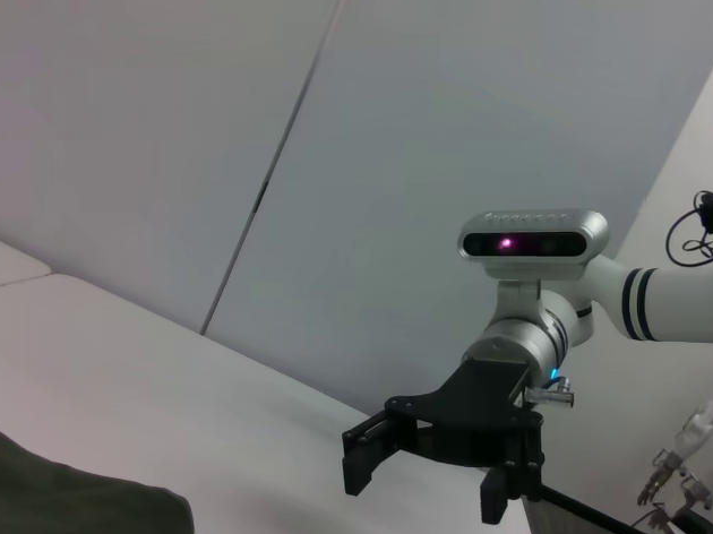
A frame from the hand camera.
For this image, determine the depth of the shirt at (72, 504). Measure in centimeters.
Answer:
39.3cm
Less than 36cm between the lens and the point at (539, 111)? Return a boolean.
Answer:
false
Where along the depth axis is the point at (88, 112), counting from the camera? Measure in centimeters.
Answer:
79.3cm
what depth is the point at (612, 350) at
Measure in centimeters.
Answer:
225.4cm
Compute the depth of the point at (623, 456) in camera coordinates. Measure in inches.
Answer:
90.5in
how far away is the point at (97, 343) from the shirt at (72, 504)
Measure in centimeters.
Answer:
28.3cm
